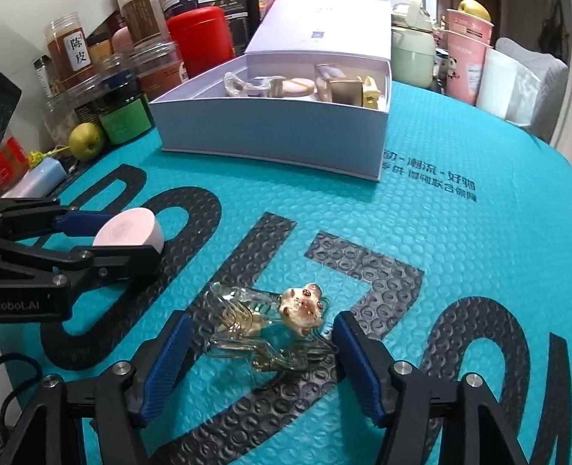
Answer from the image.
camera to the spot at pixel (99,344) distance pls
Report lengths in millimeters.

Close to 115 millimeters.

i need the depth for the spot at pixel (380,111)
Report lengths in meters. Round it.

That's 0.16 meters.

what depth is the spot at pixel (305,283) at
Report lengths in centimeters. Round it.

Close to 14 centimeters.

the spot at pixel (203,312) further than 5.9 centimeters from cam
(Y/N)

Y

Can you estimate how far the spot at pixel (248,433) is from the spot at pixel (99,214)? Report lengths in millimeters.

168 millimeters

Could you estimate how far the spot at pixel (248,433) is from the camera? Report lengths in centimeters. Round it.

9 centimeters.

